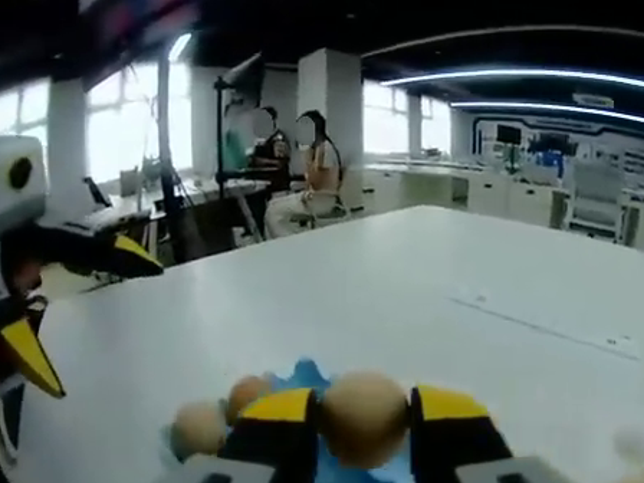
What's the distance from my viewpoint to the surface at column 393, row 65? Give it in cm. 455.4cm
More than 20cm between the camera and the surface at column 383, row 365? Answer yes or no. Yes
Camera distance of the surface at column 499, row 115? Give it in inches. 206.6in
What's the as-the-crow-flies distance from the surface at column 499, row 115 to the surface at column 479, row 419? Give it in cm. 693.9cm
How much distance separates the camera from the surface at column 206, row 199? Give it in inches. 75.3in
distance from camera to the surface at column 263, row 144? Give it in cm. 259.8cm
